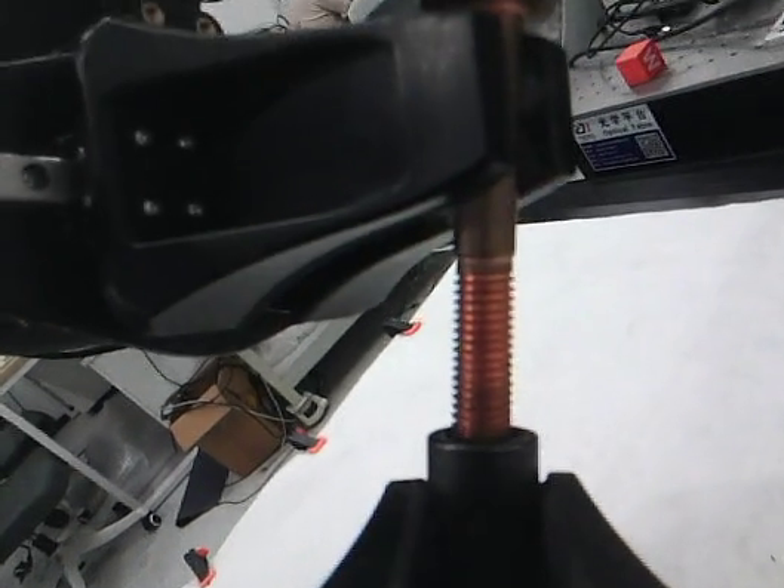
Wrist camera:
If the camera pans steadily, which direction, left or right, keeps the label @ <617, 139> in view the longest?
right

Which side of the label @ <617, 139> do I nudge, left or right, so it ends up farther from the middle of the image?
left

